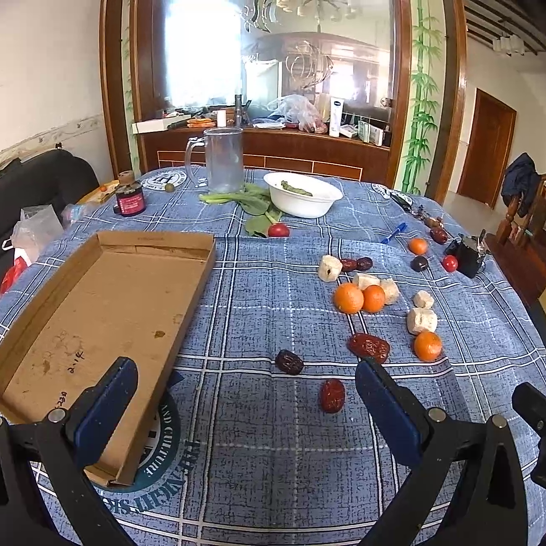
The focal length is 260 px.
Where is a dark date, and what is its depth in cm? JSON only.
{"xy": [289, 361], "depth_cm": 22.6}
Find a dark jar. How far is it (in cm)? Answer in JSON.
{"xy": [129, 198], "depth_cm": 46.0}
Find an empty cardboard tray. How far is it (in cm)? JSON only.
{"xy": [110, 319], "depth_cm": 27.0}
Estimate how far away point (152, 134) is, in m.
1.095
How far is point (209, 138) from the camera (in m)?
0.447
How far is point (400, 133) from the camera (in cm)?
75.3
